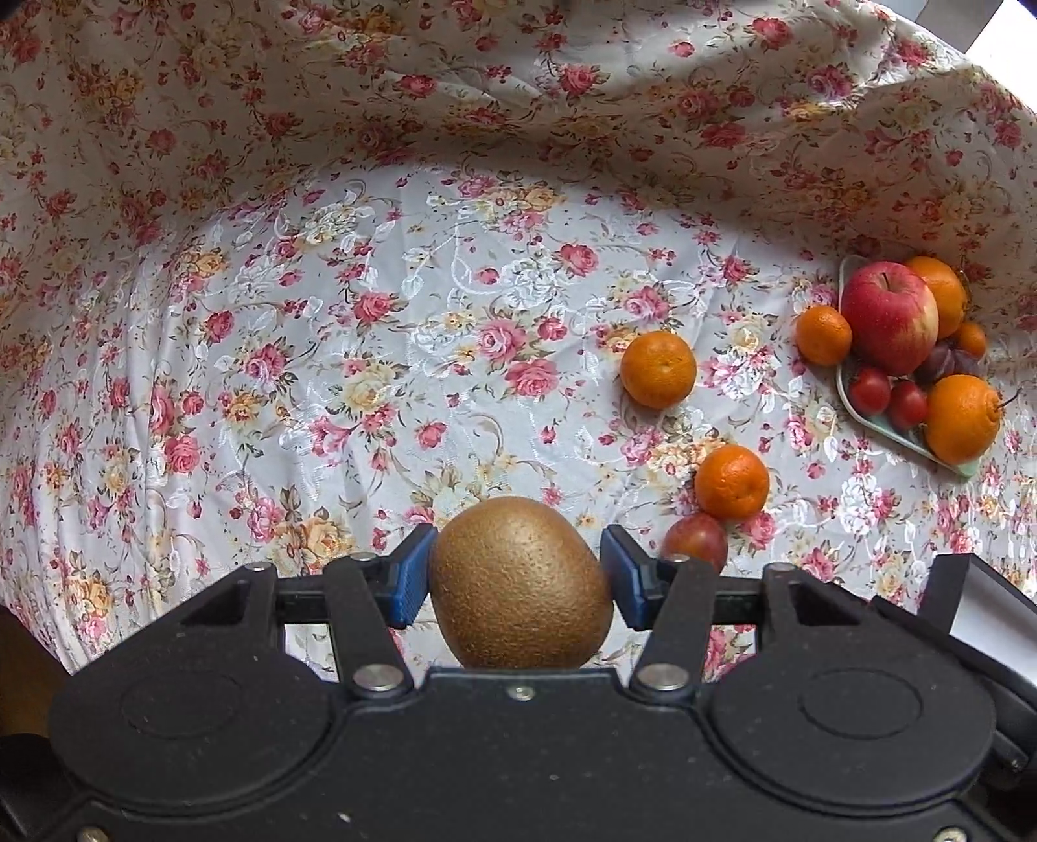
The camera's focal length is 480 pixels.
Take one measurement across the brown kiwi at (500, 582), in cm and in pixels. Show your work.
Physical span ≈ 4.7 cm
Edges: (429, 582), (608, 582)
Apparent span = 608 - 429 = 179 px
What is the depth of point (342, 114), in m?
0.298
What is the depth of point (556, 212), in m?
0.311
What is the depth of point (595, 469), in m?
0.268
